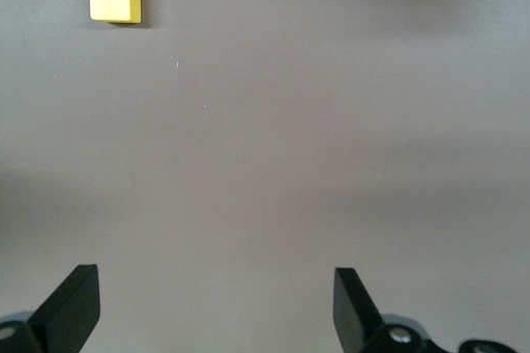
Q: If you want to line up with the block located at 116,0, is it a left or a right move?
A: Pretty sure it's left.
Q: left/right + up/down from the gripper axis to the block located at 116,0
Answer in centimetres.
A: The gripper should go 14.5cm to the left and 18.1cm up.
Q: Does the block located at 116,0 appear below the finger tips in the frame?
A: No.
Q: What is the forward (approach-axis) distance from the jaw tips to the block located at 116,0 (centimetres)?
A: Roughly 34.6cm.
